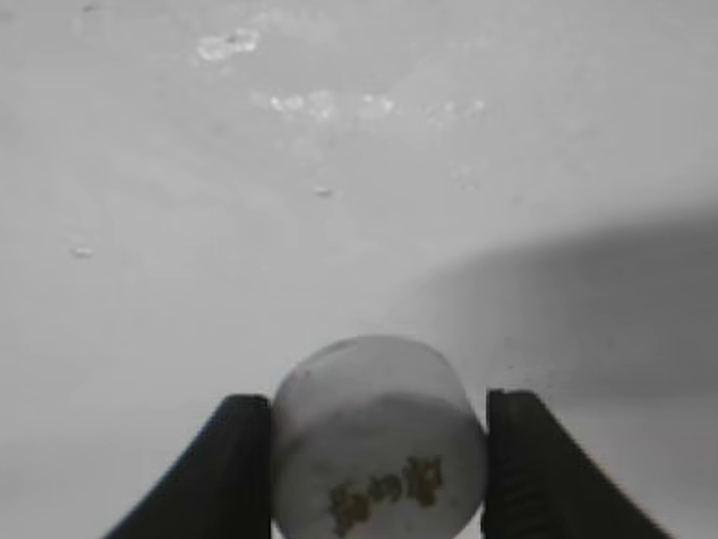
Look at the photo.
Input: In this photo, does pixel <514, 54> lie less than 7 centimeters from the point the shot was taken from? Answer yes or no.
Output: no
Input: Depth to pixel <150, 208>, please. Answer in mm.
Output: 166 millimeters
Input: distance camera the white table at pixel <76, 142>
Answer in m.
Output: 0.168 meters
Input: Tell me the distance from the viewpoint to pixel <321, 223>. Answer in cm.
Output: 15.3 centimeters
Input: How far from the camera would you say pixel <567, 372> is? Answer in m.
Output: 0.142 meters
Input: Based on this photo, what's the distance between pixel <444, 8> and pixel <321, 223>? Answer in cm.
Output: 4.1 centimeters
